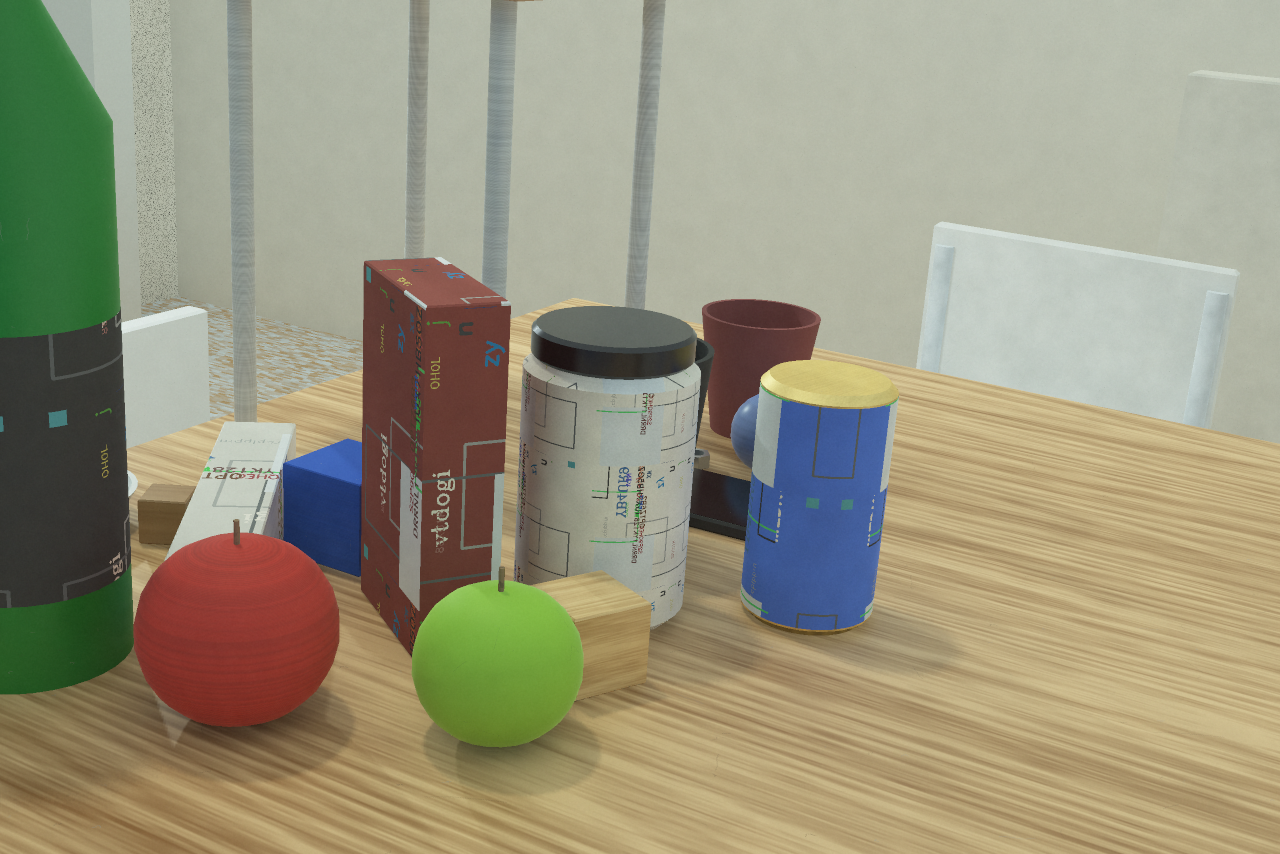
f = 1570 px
- Would the can seen at x=818, y=495 be more than 60 inches from the camera in this shot?
- Nope.
- Tell me whether the jar seen at x=608, y=451 is closer to the camera than the cup seen at x=751, y=349.
- Yep.
- Checking: how far is the box seen at x=430, y=436 from my camera right now? Roughly is fine. Tell me briefly.
- In camera coordinates, the box seen at x=430, y=436 has a depth of 26 inches.
- How much more distant than point x=1008, y=673 is point x=870, y=318? Roughly is fine. Tell me briefly.
- Point x=870, y=318 is more remote from the camera than point x=1008, y=673 by 117 inches.
- What is the depth value of point x=327, y=511? Roughly is fine. Tell me briefly.
- In this image, the depth of point x=327, y=511 is roughly 31 inches.
- Is point x=663, y=230 nearer to the camera than point x=595, y=594, or the other way round? Tell me briefly.
- Of point x=663, y=230 and point x=595, y=594, the one nearer the lens is point x=595, y=594.
- 20 inches — is point x=526, y=531 closer than that to the camera?
- Nope.
